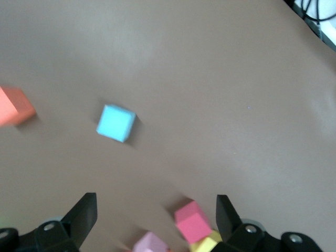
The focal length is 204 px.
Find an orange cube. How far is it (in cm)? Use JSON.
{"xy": [13, 105], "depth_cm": 43.3}
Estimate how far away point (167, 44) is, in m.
0.469
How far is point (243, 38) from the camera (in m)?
0.466
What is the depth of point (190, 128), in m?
0.493
